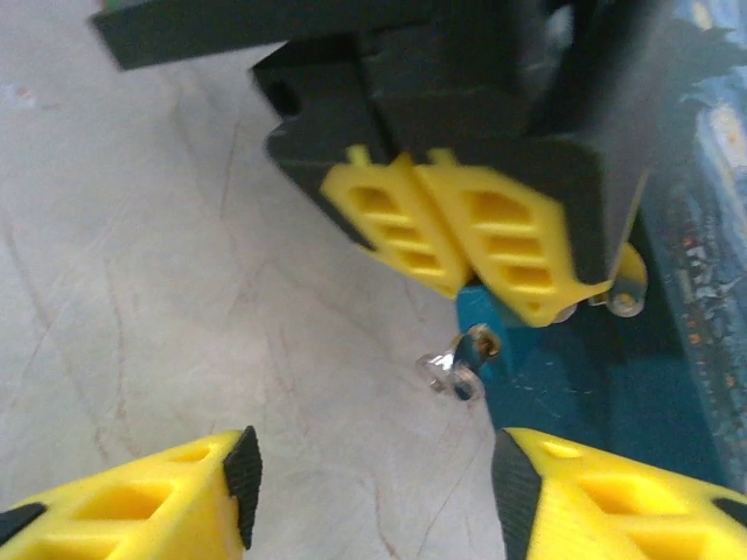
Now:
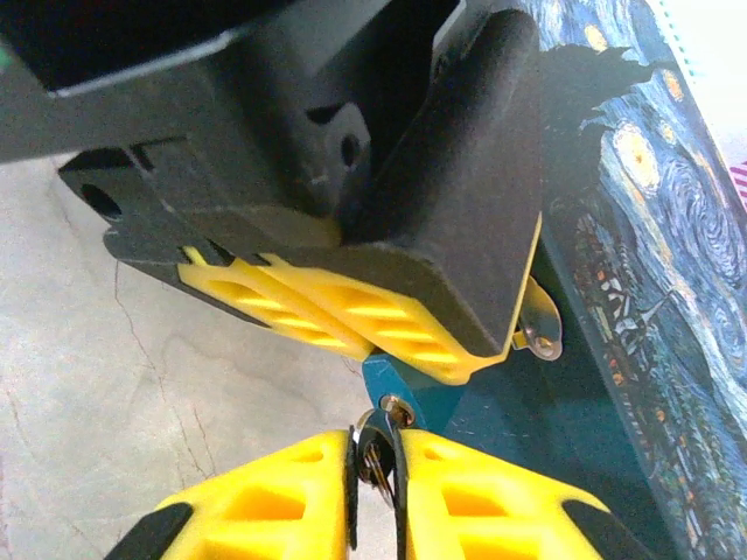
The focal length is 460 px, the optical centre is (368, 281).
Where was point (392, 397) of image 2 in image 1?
[481, 327]
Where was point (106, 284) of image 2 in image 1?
[214, 204]
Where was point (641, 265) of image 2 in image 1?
[724, 240]
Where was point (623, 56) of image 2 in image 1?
[726, 37]
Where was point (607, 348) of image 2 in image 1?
[687, 309]
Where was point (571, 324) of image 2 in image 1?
[655, 282]
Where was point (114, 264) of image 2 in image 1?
[225, 185]
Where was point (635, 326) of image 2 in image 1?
[715, 294]
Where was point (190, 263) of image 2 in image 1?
[348, 163]
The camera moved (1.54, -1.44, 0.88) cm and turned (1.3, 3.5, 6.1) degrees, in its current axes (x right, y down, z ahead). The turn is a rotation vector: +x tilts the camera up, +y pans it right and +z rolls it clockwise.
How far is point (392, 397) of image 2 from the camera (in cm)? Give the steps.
In image 1: (481, 327)
Lens distortion: small
Without the rotation = (481, 327) rotated by (-1.3, -3.5, -6.1) degrees = (457, 326)
Disparity in y = 326 - 397 = -71 px
Pixels from centre = 326 - 281 = 45 px
Depth = (focal length · move down - pixels from centre · move ahead) / disparity = (460 · (-1.44) - 45 · 0.88) / (-71) = (-662.4 - 39.6) / (-71) = -702 / (-71) = 9.9 cm
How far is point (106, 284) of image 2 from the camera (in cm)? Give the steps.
In image 1: (214, 204)
Lens distortion: small
Without the rotation = (214, 204) rotated by (-1.3, -3.5, -6.1) degrees = (176, 232)
Disparity in x = 176 - 106 = 70 px
Pixels from centre = 176 - 368 = -192 px
Depth = (focal length · move right - pixels from centre · move ahead) / disparity = (460 · 1.54 - (-192) · 0.88) / 70 = (708.4 - (-168.96)) / 70 = 877.36 / 70 = 12.5 cm
